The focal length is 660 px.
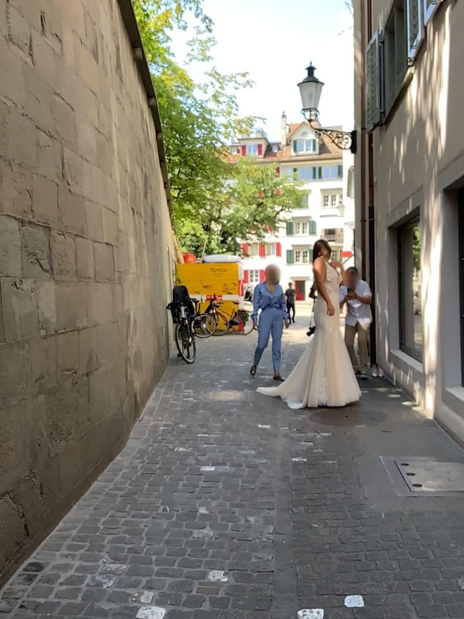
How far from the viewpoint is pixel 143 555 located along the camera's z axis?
10.5 ft

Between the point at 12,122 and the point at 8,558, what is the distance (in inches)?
80.7

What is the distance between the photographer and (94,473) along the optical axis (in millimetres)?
4385

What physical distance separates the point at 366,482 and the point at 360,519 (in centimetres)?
62

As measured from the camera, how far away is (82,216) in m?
4.47

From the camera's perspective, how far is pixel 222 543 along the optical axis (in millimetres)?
3319

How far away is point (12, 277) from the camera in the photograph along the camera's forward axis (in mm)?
3139

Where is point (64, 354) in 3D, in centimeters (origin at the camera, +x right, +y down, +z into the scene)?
(-98, 26, 388)

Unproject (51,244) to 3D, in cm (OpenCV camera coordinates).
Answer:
(-103, -37, 376)

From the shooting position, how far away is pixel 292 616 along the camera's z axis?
8.61 feet

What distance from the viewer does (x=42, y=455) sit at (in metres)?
3.42

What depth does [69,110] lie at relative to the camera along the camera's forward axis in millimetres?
4336

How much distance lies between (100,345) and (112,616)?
93.8 inches

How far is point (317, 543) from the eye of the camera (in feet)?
10.8

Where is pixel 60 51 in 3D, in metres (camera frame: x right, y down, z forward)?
(-1.11, -1.67, 4.21)
